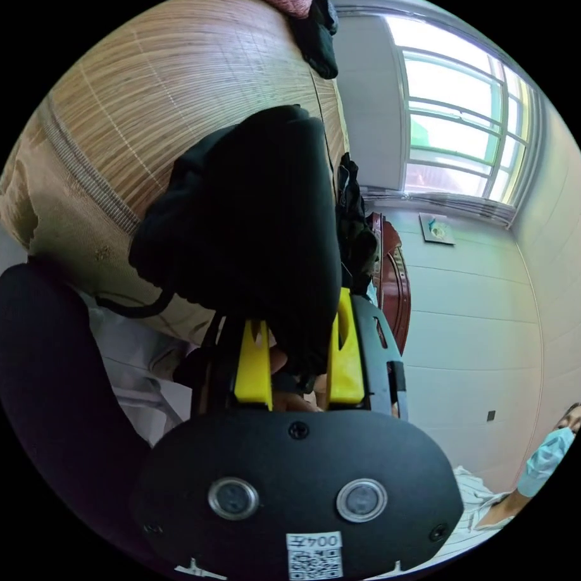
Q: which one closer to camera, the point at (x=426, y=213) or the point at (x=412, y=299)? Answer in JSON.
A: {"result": "point at (x=412, y=299)"}
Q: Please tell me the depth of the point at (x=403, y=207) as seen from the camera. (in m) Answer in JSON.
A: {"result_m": 2.41}
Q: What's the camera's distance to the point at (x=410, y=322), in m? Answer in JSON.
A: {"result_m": 1.69}
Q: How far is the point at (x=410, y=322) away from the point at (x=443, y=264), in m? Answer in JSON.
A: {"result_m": 1.00}
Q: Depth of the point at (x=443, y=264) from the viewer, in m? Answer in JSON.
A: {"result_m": 1.81}
